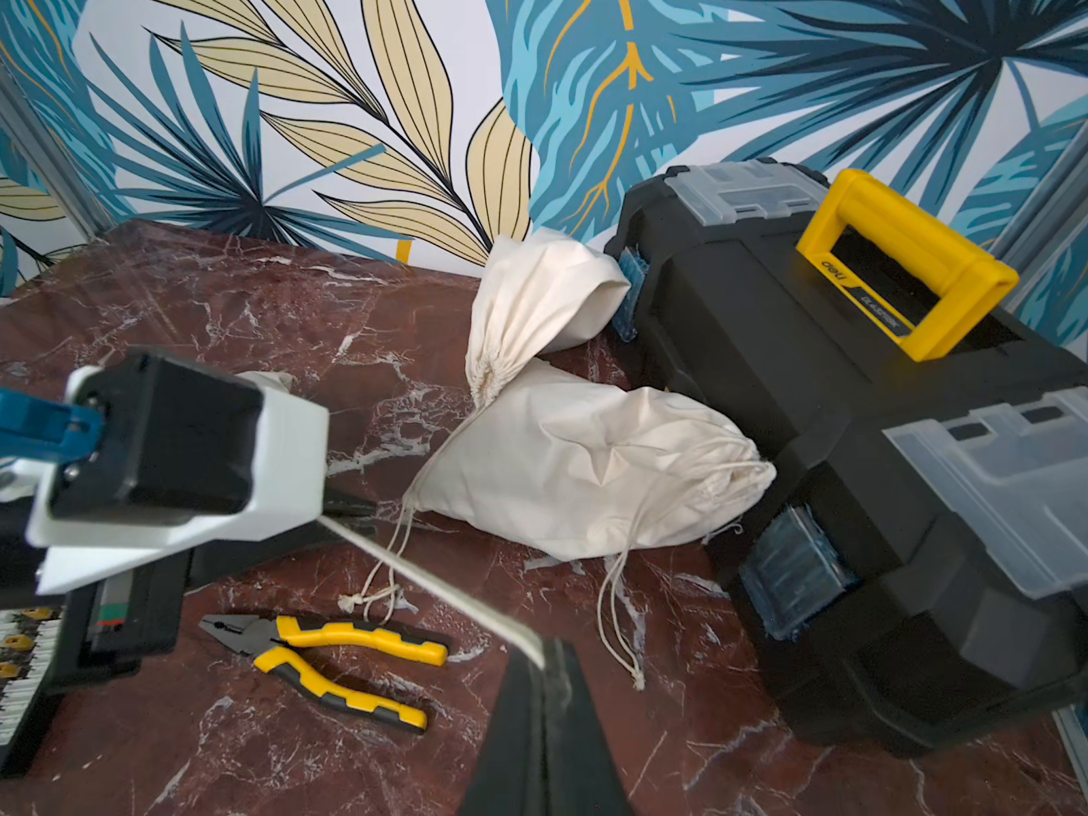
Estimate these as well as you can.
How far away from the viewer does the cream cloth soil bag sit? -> 33.4 cm
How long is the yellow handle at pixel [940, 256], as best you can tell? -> 12.0 cm
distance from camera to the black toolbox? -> 19.6 cm
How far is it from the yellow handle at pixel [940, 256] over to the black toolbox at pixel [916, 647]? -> 19.2 cm
